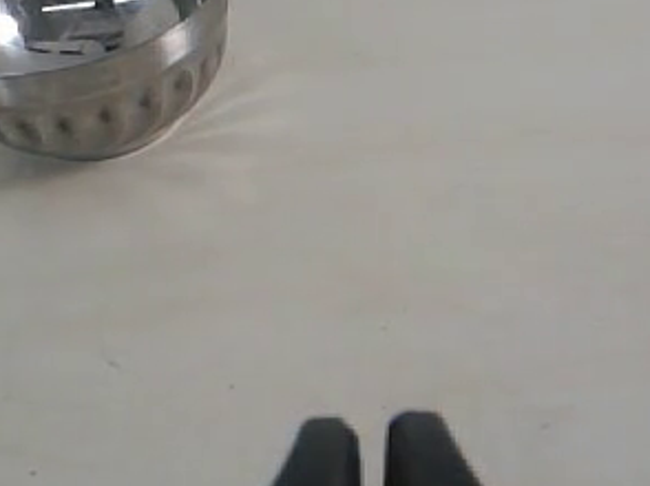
Query: More than 30 inches between the camera and pixel <226, 473>? (Y/N)
Result: N
Query: Distance, pixel <547, 160> to pixel <226, 473>? [inches]
Result: Roughly 7.6 inches
Query: how far away is pixel <635, 222> from the camera in this shot
[inches]
Result: Roughly 16.1 inches
Query: Which has more distance from the camera: pixel <173, 160> or pixel <487, 341>?
Result: Pixel <173, 160>
Query: Depth reading at pixel <180, 182>? [inches]
Result: Roughly 18.8 inches
